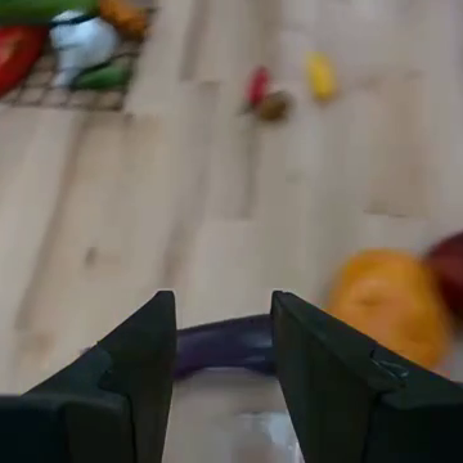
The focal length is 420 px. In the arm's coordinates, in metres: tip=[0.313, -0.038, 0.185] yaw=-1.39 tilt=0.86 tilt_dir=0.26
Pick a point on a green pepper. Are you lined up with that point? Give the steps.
Green pepper: pixel (107, 77)
Spot straight below the gripper: (230, 403)
Offset right in the image ≈ -0.107 m
Offset up in the image ≈ 0.306 m
Image right, in the arm's axes = (cos(yaw), sin(yaw)) = (cos(-1.39), sin(-1.39)) = (0.180, -0.984)
Image up, in the arm's axes = (-sin(yaw), cos(yaw)) = (0.984, 0.180)
Move = offset right × image right + offset up × image up = -0.107 × (0.180, -0.984) + 0.306 × (0.984, 0.180) = (0.282, 0.160) m
Goal = tip + move = (0.313, -0.038) + (0.282, 0.160) = (0.595, 0.122) m
Distance to move = √(0.282² + 0.160²) = 0.324 m
Lined up (within 0.02 m)? 0.324 ≥ 0.02, so no
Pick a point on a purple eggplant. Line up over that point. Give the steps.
Purple eggplant: pixel (229, 342)
Spot straight below the gripper: (230, 403)
Offset right in the image ≈ 0.001 m
Offset up in the image ≈ 0.032 m
Image right, in the arm's axes = (cos(yaw), sin(yaw)) = (cos(-1.39), sin(-1.39)) = (0.180, -0.984)
Image up, in the arm's axes = (-sin(yaw), cos(yaw)) = (0.984, 0.180)
Move = offset right × image right + offset up × image up = 0.001 × (0.180, -0.984) + 0.032 × (0.984, 0.180) = (0.032, 0.005) m
Goal = tip + move = (0.313, -0.038) + (0.032, 0.005) = (0.345, -0.033) m
Distance to move = √(0.032² + 0.005²) = 0.032 m
Already lined up (within 0.02 m)? 0.032 ≥ 0.02, so no
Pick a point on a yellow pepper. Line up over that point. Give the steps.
Yellow pepper: pixel (386, 301)
Spot straight below the gripper: (230, 403)
Offset right in the image ≈ 0.092 m
Offset up in the image ≈ 0.045 m
Image right, in the arm's axes = (cos(yaw), sin(yaw)) = (cos(-1.39), sin(-1.39)) = (0.180, -0.984)
Image up, in the arm's axes = (-sin(yaw), cos(yaw)) = (0.984, 0.180)
Move = offset right × image right + offset up × image up = 0.092 × (0.180, -0.984) + 0.045 × (0.984, 0.180) = (0.061, -0.082) m
Goal = tip + move = (0.313, -0.038) + (0.061, -0.082) = (0.374, -0.120) m
Distance to move = √(0.061² + (-0.082)²) = 0.102 m
Already lined up (within 0.02 m)? 0.102 ≥ 0.02, so no
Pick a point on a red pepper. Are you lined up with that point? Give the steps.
Red pepper: pixel (18, 40)
Spot straight below the gripper: (230, 403)
Offset right in the image ≈ -0.201 m
Offset up in the image ≈ 0.353 m
Image right, in the arm's axes = (cos(yaw), sin(yaw)) = (cos(-1.39), sin(-1.39)) = (0.180, -0.984)
Image up, in the arm's axes = (-sin(yaw), cos(yaw)) = (0.984, 0.180)
Move = offset right × image right + offset up × image up = -0.201 × (0.180, -0.984) + 0.353 × (0.984, 0.180) = (0.311, 0.261) m
Goal = tip + move = (0.313, -0.038) + (0.311, 0.261) = (0.624, 0.223) m
Distance to move = √(0.311² + 0.261²) = 0.406 m
Lined up (within 0.02 m)? 0.406 ≥ 0.02, so no
